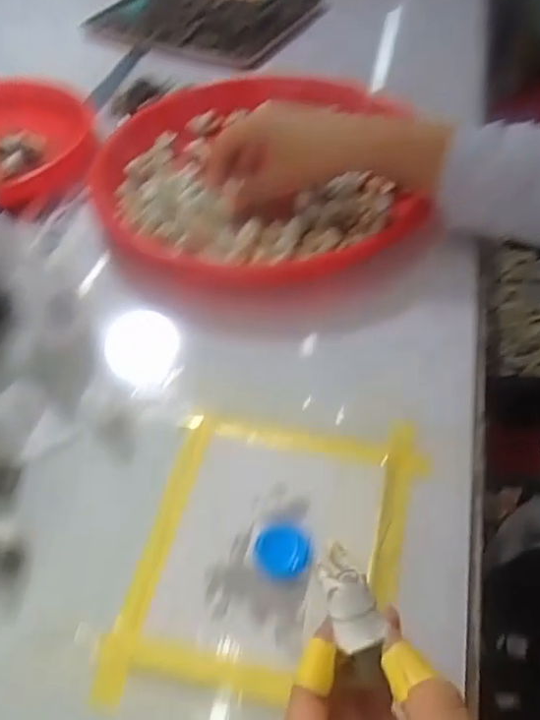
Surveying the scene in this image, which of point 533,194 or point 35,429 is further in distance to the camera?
point 533,194

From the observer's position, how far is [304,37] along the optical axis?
78.6 cm

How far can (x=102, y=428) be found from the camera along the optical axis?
0.382 meters

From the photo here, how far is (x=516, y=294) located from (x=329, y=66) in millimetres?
459

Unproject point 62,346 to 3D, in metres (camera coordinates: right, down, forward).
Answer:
(-0.145, -0.009, 0.420)

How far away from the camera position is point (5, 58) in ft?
4.029

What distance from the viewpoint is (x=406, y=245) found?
0.447 meters

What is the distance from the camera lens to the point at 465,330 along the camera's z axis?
43.7cm

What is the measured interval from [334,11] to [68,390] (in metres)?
0.666

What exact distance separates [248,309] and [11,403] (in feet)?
0.598

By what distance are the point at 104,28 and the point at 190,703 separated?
830 millimetres

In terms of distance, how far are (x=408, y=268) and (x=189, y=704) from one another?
0.320m

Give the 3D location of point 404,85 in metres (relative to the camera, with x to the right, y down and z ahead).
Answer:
(0.265, -0.541, 1.199)

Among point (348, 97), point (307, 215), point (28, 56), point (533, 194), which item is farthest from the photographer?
point (28, 56)

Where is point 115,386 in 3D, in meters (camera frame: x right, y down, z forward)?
(-0.106, 0.018, 0.416)

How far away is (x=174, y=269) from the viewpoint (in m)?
0.444

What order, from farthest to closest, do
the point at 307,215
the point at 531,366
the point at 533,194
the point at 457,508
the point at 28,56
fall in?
the point at 28,56 > the point at 531,366 > the point at 307,215 > the point at 533,194 > the point at 457,508

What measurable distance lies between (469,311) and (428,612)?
8.21 inches

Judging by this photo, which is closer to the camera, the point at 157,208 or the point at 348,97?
the point at 157,208

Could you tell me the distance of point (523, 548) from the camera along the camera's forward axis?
1.437 ft

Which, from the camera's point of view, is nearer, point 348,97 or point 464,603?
point 464,603

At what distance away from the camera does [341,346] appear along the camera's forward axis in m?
0.446

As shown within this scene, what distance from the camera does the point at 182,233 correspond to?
48.0cm
